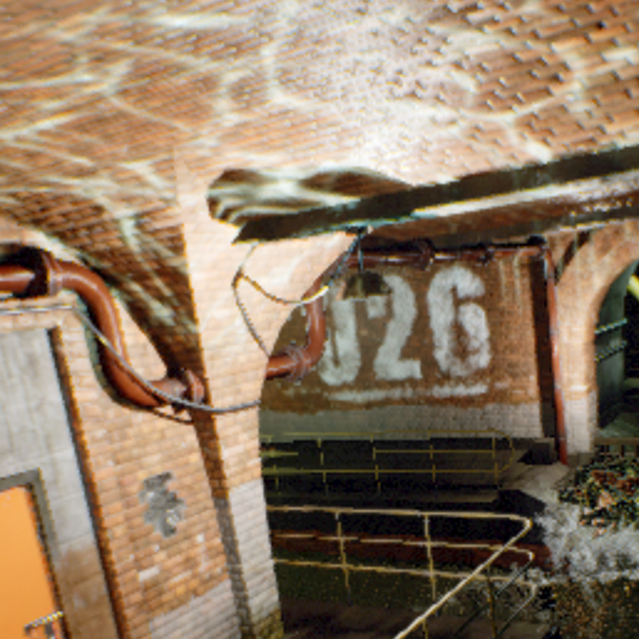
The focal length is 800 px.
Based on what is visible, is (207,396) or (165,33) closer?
(165,33)

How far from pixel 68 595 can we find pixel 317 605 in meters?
4.71

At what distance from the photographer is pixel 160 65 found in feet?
11.5

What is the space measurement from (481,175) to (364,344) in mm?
12482

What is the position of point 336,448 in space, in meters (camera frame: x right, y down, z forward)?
(0.45, 3.02, 18.12)

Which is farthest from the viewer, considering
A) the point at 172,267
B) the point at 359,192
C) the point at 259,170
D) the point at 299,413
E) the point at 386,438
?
the point at 299,413

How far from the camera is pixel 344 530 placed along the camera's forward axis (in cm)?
1547

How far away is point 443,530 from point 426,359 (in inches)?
155

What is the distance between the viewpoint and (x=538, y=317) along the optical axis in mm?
15211

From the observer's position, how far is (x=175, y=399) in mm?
6780

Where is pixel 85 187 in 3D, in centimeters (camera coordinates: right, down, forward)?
(-142, -74, 549)

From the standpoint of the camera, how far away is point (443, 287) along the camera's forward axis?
1633 cm

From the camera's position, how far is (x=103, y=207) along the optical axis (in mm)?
5756

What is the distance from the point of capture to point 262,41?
334cm

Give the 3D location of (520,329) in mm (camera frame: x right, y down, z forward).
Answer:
(3946, 258, 15427)

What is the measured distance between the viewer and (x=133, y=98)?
394cm

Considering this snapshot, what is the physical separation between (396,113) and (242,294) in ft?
9.70

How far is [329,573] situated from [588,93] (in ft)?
44.2

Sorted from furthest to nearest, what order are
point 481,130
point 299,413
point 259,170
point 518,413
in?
point 299,413 > point 518,413 > point 259,170 > point 481,130

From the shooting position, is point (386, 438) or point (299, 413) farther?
point (299, 413)

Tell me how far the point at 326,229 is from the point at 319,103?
5.98ft

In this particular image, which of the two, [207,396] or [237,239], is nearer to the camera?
[237,239]

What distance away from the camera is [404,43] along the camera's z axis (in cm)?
350
